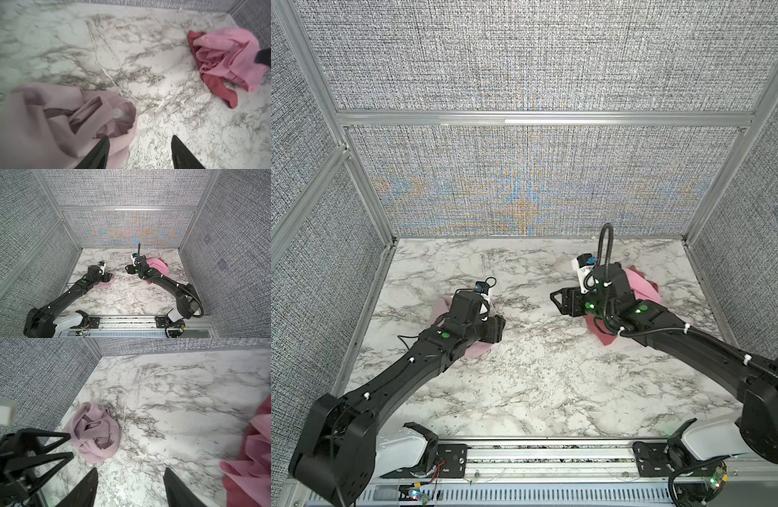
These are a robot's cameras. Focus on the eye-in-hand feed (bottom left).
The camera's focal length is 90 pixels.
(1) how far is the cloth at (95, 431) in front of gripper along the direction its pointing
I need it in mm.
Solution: 207
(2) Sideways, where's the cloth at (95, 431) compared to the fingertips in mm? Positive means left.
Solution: 118
